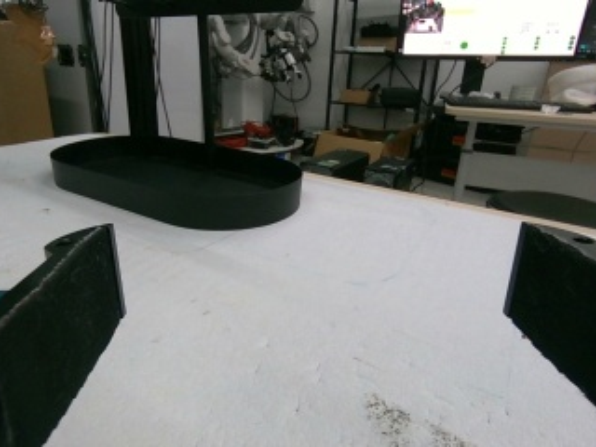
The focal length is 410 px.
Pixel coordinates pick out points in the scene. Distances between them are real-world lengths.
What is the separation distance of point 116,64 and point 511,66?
2.403 m

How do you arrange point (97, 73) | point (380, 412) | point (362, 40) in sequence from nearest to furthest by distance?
point (380, 412) < point (97, 73) < point (362, 40)

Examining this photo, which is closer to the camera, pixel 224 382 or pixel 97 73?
pixel 224 382

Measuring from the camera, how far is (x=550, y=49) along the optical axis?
147.0cm

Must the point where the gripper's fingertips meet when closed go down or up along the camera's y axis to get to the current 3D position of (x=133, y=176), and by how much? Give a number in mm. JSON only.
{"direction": "up", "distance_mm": 61}

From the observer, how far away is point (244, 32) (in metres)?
2.707

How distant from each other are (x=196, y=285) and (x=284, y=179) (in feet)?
0.688

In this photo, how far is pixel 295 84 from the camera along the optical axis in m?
3.402

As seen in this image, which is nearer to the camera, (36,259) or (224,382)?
(224,382)

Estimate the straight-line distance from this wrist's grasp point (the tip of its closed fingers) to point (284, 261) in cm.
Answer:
17.5

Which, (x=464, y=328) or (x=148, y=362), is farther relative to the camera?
(x=464, y=328)

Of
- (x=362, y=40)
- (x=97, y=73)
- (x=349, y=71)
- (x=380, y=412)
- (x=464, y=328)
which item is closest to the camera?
(x=380, y=412)

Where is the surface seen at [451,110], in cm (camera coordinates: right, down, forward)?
(48.9, -36.1, 132.8)

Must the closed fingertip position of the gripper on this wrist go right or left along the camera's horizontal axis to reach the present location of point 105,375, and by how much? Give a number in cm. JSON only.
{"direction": "left", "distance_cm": 8.7}

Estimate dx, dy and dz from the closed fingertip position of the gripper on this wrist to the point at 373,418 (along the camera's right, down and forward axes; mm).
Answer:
(29, 73, 54)

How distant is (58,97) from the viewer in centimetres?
202.2

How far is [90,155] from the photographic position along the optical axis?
493 millimetres

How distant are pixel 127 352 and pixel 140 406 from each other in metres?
0.035

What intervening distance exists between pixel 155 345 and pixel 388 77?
10.944ft

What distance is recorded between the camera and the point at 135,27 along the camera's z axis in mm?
1242

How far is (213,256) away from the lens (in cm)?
28.7

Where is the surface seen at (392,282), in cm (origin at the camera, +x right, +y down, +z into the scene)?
(6.1, 3.8, 27.0)

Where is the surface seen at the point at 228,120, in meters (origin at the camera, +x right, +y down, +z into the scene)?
(-0.546, -0.803, 3.116)

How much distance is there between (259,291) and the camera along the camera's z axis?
0.248 m

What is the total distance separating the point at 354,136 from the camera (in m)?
2.867

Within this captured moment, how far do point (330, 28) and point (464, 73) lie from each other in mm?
1775

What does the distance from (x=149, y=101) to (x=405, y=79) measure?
232.3 centimetres
